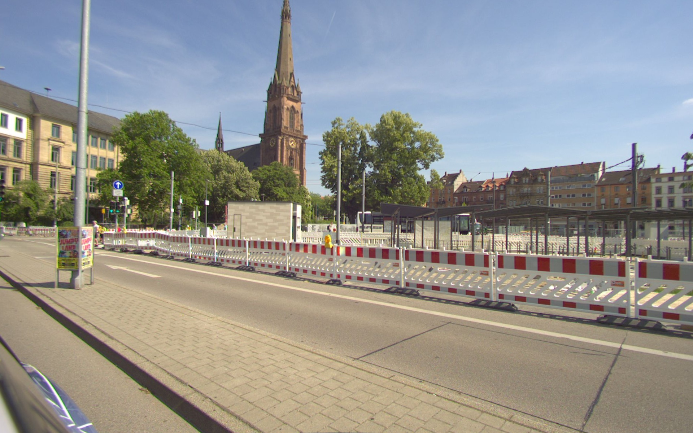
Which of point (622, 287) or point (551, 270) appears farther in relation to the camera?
point (622, 287)

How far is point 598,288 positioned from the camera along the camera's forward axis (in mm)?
9671

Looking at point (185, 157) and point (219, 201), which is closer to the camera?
point (185, 157)

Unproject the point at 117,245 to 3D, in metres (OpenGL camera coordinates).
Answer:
(-13.87, -1.81, -22.34)

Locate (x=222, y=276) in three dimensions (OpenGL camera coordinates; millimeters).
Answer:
(-3592, -1798, -10941)

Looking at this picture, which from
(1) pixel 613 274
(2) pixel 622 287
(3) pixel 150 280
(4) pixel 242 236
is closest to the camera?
(1) pixel 613 274

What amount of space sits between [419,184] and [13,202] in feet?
209

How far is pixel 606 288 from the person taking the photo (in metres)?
10.1

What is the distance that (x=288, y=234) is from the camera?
65.8ft

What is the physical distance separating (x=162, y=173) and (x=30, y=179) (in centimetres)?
2352

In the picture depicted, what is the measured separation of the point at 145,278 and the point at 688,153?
51.7 feet

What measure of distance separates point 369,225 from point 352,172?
74.1 ft

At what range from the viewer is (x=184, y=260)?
15.9 metres

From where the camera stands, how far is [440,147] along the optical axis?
57183 millimetres

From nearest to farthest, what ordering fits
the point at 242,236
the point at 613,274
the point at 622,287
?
the point at 613,274
the point at 622,287
the point at 242,236

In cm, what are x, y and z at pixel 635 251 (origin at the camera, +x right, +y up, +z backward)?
(1848, -221, -2257)

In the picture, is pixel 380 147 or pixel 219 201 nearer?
pixel 380 147

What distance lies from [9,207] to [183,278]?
2523 inches

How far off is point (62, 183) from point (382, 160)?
2237 inches

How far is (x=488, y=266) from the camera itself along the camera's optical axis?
7.26 metres

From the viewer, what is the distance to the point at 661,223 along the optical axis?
71.1 feet

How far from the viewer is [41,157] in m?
61.0

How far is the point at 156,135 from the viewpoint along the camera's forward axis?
197ft
